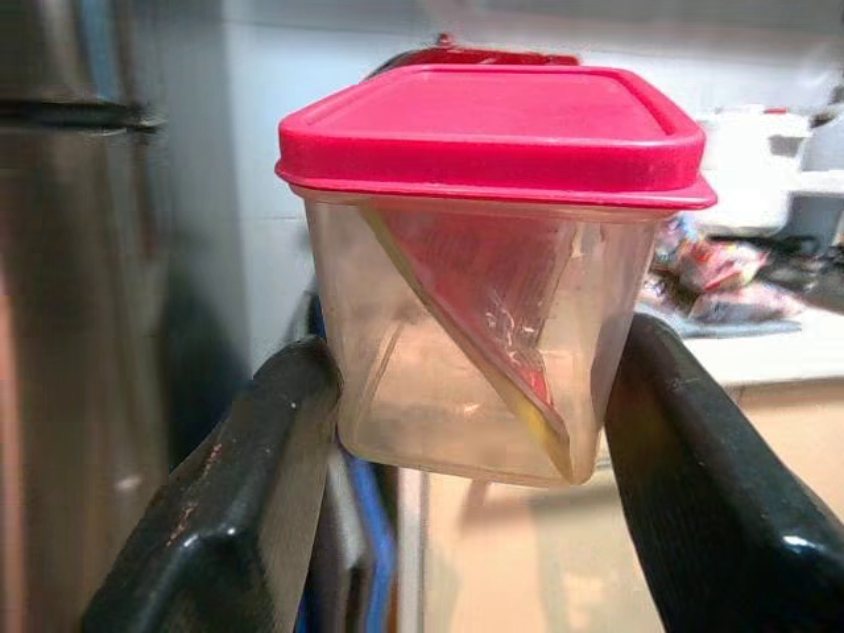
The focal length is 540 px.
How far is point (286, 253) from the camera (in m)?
0.916
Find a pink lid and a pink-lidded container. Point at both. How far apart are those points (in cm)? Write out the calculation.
Pink lid: at (578, 135), depth ~ 6.8 cm
Pink-lidded container: at (488, 203), depth ~ 7.2 cm
Difference in the image plane ~ 1.4 cm
Depth difference = 7.2 - 6.8 = 0.4 cm
Straight-line distance = sqrt(difference in the image plane**2 + depth difference**2) = sqrt(1.4**2 + 0.4**2) = 1.5 cm
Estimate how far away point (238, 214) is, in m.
0.881
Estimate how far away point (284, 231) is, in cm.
90.7
